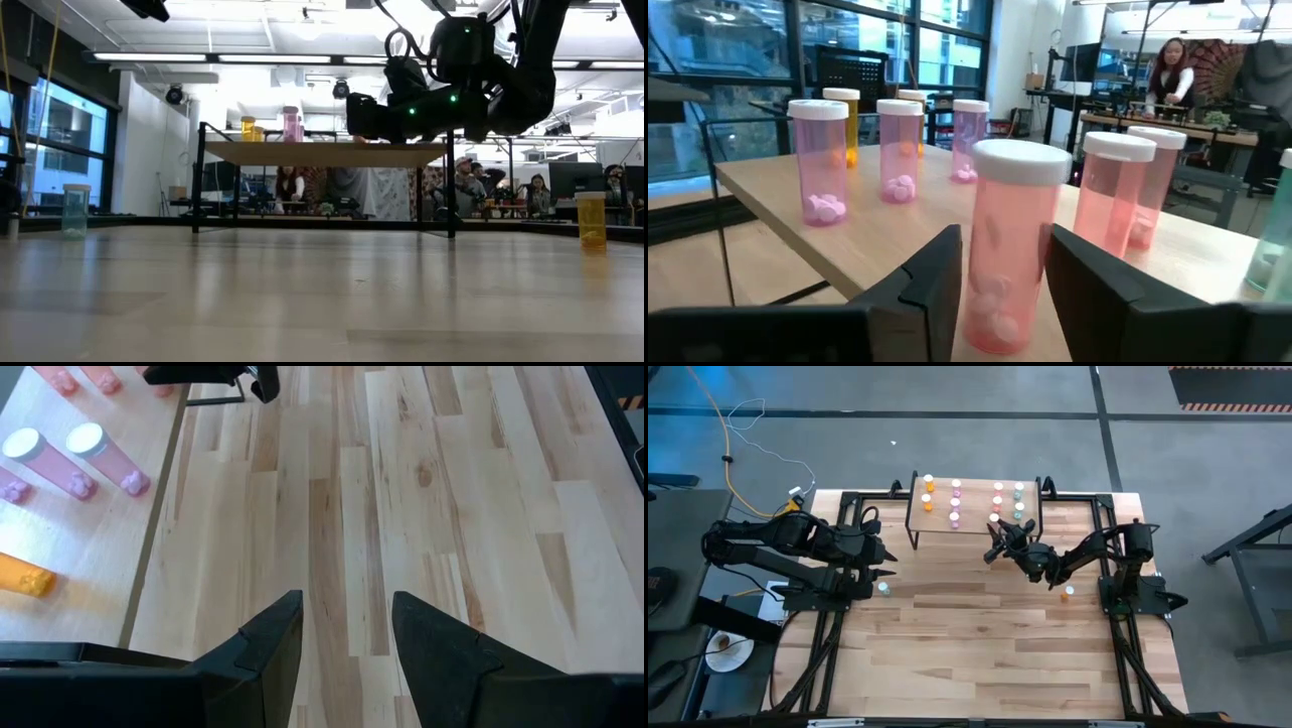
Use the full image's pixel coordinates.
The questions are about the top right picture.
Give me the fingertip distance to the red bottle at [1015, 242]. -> About 2.2 cm.
